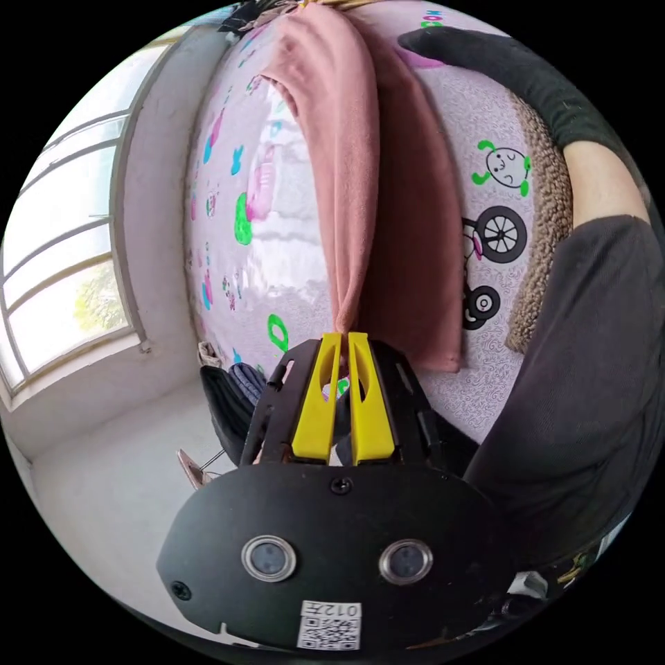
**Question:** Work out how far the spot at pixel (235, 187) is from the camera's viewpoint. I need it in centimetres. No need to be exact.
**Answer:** around 39 centimetres

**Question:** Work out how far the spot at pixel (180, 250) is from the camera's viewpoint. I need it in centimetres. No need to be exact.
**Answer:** around 96 centimetres

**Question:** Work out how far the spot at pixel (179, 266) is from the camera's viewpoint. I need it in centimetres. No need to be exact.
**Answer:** around 100 centimetres

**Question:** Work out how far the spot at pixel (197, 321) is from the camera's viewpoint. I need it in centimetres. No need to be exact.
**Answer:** around 118 centimetres

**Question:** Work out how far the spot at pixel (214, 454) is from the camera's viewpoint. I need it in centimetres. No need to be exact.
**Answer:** around 104 centimetres

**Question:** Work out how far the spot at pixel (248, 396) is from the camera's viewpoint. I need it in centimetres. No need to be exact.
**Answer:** around 45 centimetres

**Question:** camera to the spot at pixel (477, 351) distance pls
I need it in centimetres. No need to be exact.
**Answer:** around 18 centimetres

